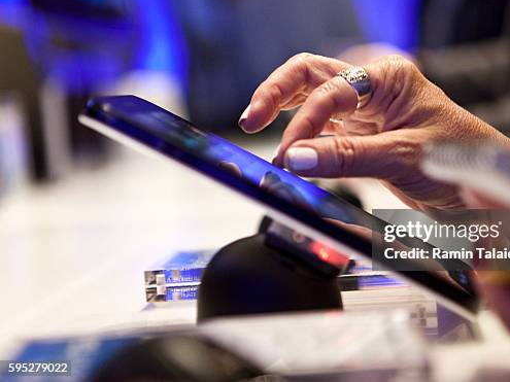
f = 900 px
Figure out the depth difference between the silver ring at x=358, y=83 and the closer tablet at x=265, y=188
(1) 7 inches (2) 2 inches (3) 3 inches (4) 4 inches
(3)
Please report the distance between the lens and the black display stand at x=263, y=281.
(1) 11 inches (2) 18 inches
(2)
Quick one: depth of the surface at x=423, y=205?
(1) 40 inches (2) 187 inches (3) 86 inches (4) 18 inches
(4)
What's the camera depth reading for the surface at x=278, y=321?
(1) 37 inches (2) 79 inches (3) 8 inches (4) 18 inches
(4)
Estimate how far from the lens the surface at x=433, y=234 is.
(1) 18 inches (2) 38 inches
(1)
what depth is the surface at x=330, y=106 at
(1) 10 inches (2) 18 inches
(2)
